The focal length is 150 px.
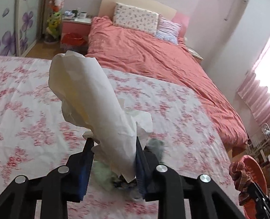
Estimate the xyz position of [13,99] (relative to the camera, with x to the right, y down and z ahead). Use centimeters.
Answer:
(-24.8, -2.1, 22.5)

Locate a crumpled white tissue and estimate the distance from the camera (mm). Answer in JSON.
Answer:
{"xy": [90, 103], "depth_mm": 87}

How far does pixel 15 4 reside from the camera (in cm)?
79.5

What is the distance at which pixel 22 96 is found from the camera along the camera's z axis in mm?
239

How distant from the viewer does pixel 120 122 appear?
0.093 metres

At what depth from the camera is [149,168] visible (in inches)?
3.08

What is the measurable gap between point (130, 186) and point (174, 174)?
0.138 m

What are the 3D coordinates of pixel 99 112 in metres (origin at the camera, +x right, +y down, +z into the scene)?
(-0.022, 0.002, 0.089)

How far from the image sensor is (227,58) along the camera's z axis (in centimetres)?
258.0

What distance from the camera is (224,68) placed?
267.2cm

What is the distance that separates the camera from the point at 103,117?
0.089m

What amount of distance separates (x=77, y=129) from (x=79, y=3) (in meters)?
2.285

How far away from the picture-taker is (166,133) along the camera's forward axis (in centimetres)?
32.8

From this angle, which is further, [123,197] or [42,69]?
[42,69]

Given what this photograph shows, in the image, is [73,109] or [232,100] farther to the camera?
[232,100]

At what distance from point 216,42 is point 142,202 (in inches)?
135.90

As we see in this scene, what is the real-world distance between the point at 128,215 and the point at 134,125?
0.165 metres

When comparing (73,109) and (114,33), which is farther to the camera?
(114,33)
